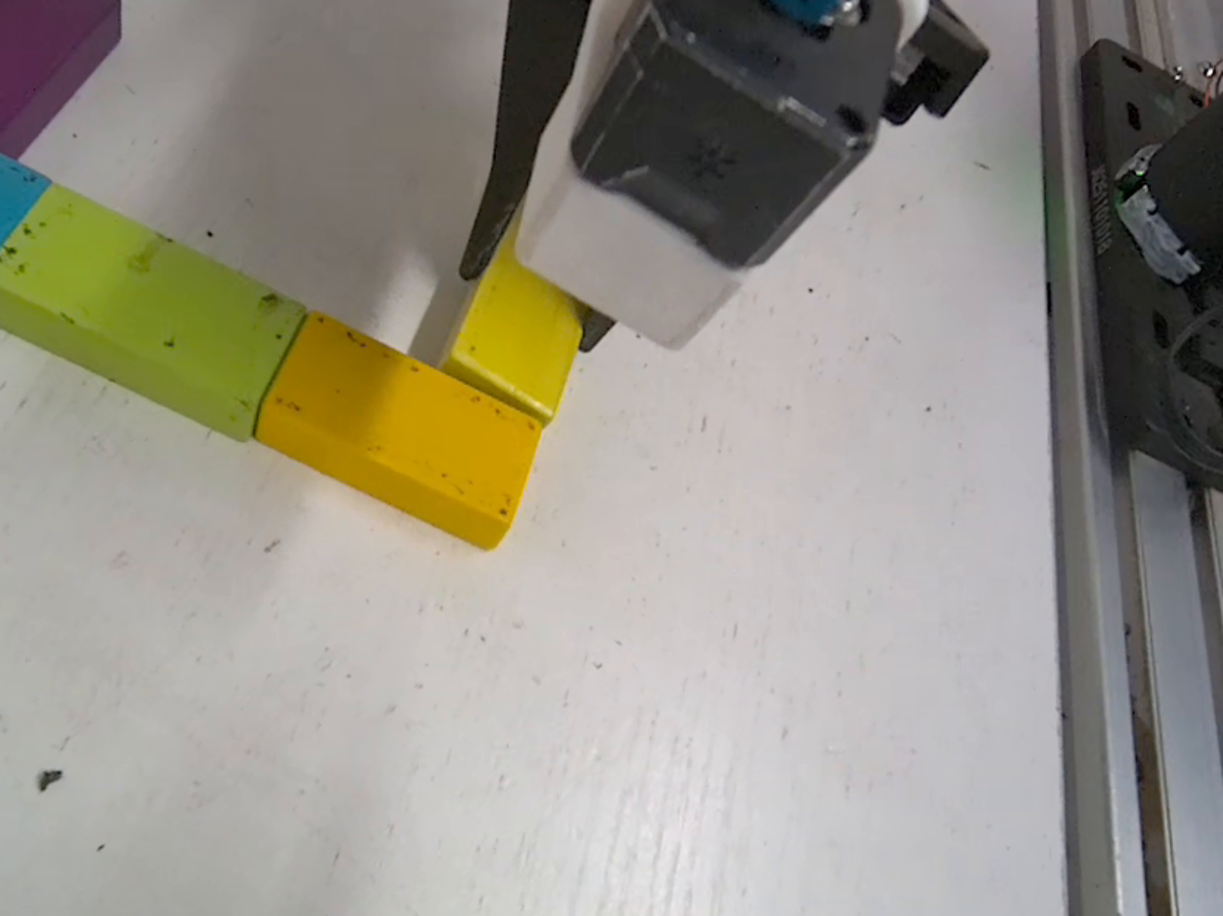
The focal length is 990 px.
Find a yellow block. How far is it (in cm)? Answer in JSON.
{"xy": [362, 415], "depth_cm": 21.8}
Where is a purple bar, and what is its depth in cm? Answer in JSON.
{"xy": [18, 40], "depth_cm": 23.4}
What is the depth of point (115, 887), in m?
0.18
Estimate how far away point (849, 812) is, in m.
0.23
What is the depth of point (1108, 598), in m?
0.29
